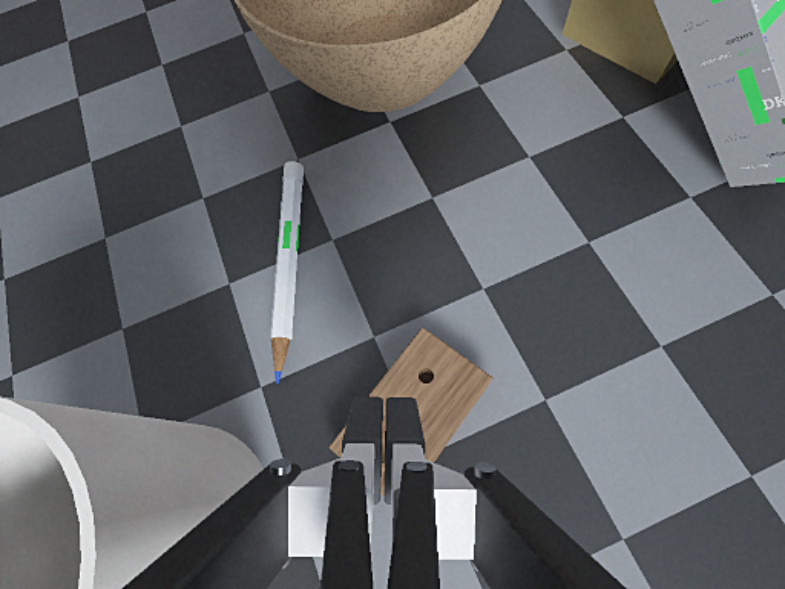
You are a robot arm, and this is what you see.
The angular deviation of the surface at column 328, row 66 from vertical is 11°.
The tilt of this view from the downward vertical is 21°.
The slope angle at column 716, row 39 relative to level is 90°.
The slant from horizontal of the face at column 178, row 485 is 90°.
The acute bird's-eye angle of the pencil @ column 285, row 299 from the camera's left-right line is 89°.
